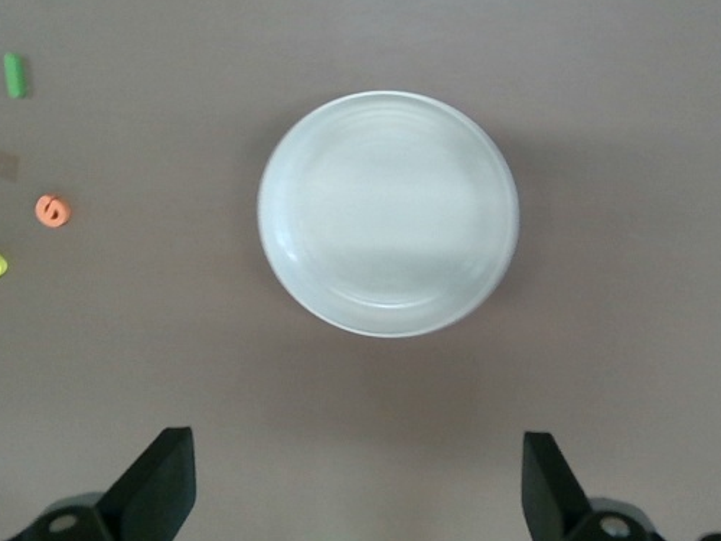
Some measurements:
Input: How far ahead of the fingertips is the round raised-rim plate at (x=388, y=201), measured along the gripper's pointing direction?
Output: Estimated 293 millimetres.
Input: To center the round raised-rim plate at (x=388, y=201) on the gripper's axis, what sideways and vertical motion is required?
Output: Move the gripper 4 millimetres to the right and 58 millimetres up.
